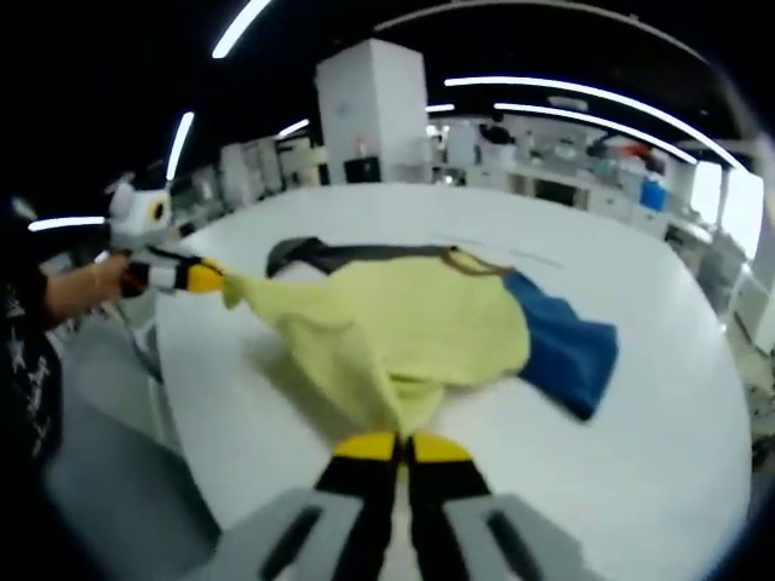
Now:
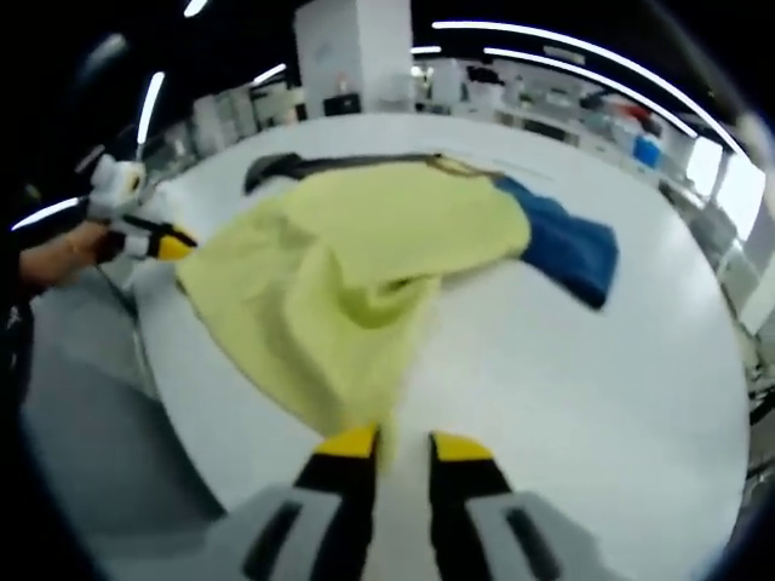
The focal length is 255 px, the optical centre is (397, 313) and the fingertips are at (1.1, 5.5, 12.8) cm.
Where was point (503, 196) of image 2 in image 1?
[510, 300]
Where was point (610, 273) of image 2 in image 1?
[605, 380]
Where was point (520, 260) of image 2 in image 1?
[518, 377]
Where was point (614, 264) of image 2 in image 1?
[611, 367]
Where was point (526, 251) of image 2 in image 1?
[524, 368]
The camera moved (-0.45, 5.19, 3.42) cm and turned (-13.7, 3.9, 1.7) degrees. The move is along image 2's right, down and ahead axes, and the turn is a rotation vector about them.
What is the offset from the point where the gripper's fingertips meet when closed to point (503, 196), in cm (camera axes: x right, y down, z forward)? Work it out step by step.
Same point in image 1: (510, 300)
Lens distortion: too large to triangulate
Depth ≈ 25.6 cm
Right of the camera ≈ 12.2 cm
Down from the camera ≈ -13.6 cm
From the fingertips = (right, down, depth) - fingertips = (12.2, -13.6, 25.6) - (1.1, 5.5, 12.8) = (11.1, -19.1, 12.8) cm
Is that point where the fingertips would close? no
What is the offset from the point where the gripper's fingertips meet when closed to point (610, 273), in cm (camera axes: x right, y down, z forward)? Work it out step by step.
Same point in image 1: (605, 380)
Lens distortion: too large to triangulate
Depth ≈ 17.2 cm
Right of the camera ≈ 19.6 cm
Down from the camera ≈ -3.7 cm
From the fingertips = (right, down, depth) - fingertips = (19.6, -3.7, 17.2) - (1.1, 5.5, 12.8) = (18.5, -9.2, 4.4) cm
Is that point where the fingertips would close? no
